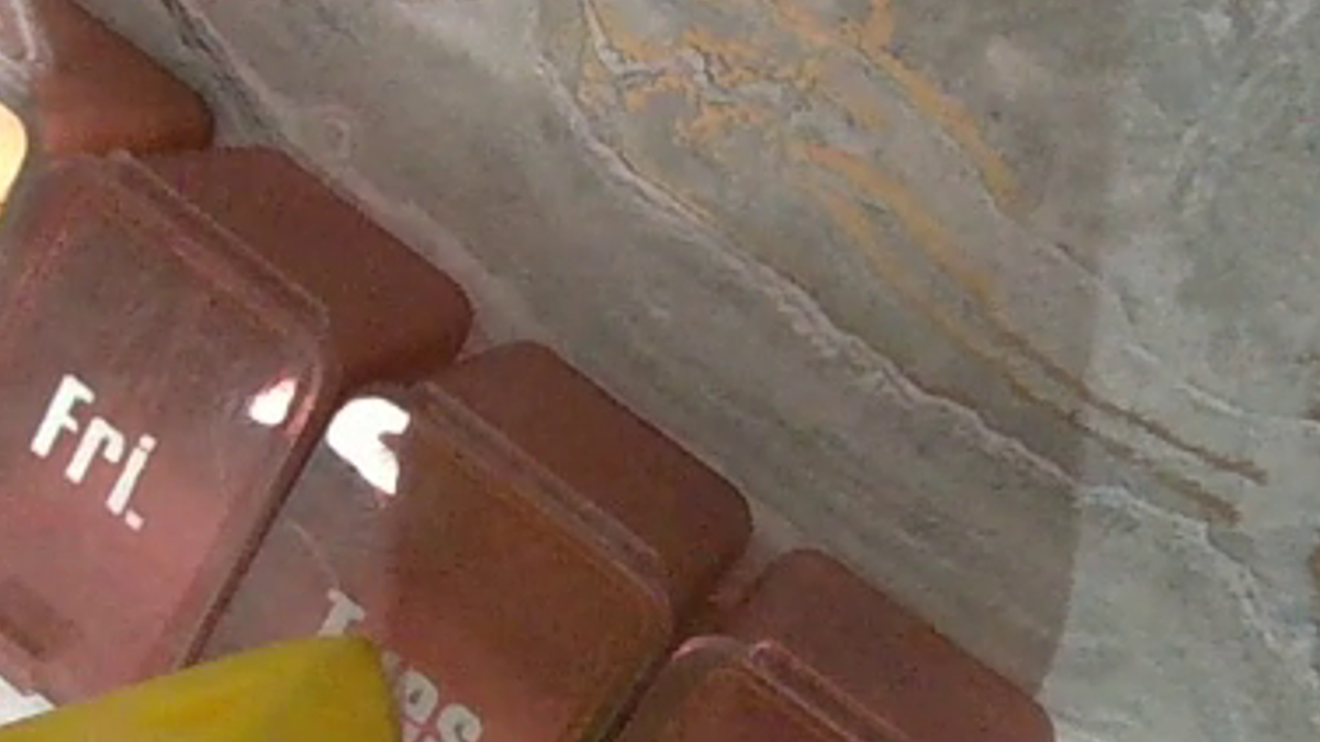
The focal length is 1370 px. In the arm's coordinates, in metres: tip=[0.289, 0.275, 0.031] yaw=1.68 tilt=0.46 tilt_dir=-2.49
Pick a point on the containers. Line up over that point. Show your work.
Containers: pixel (253, 488)
Going straight down, the gripper lands at: (867, 690)
Error right in the picture: about -0.043 m
Error up in the picture: about 0.015 m
Picture right, in the arm's axes = (cos(yaw), sin(yaw)) = (cos(1.68), sin(1.68)) = (-0.109, 0.994)
Picture up, in the arm's axes = (-sin(yaw), cos(yaw)) = (-0.994, -0.109)
Move = error right * picture right + error up * picture up = -0.043 * (-0.109, 0.994) + 0.015 * (-0.994, -0.109) = (-0.010, -0.044) m
Goal = tip + move = (0.289, 0.275) + (-0.010, -0.044) = (0.279, 0.231) m
Length of the move = sqrt((-0.010)^2 + (-0.044)^2) = 0.045 m
Lined up already (within 0.02 m)? 0.045 >= 0.02, so no
